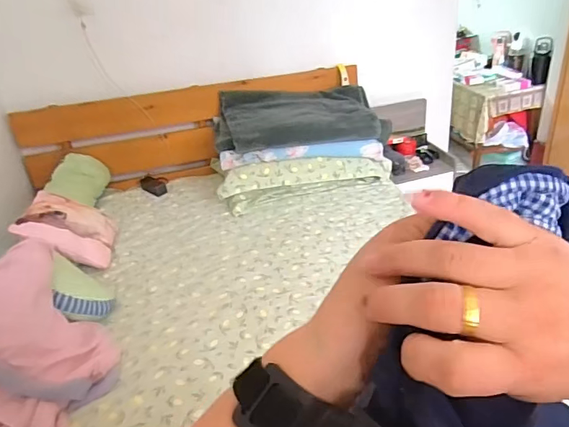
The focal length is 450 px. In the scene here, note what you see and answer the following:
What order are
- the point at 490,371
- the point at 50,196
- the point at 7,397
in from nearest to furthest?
the point at 490,371 → the point at 7,397 → the point at 50,196

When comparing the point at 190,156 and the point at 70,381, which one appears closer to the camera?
the point at 70,381

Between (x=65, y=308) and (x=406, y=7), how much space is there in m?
1.930

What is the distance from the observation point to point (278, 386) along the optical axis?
0.231m

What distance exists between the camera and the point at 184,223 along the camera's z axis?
170.9 centimetres

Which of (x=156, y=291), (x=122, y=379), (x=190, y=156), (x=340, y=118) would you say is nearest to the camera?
(x=122, y=379)

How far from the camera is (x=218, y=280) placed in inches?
55.88

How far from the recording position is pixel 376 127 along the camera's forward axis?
181.6 cm

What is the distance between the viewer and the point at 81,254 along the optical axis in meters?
1.485

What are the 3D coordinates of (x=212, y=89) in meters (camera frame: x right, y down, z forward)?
(-0.311, -0.541, 1.987)

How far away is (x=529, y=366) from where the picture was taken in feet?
0.611

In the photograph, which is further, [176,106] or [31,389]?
[176,106]

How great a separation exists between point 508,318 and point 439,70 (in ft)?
7.397

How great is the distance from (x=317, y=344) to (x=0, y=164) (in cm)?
193.0

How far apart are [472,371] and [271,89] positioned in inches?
74.46

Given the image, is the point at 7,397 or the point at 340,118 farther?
the point at 340,118

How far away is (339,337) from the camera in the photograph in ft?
0.780

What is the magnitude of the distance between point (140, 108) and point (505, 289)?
195.6cm

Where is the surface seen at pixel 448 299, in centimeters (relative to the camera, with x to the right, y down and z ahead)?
(7.1, 3.7, 18.9)

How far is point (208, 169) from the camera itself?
6.932 feet

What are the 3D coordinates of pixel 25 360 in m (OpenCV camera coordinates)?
(-0.572, 0.325, 1.039)

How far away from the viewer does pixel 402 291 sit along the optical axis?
0.671 feet

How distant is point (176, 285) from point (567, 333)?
131.0 cm
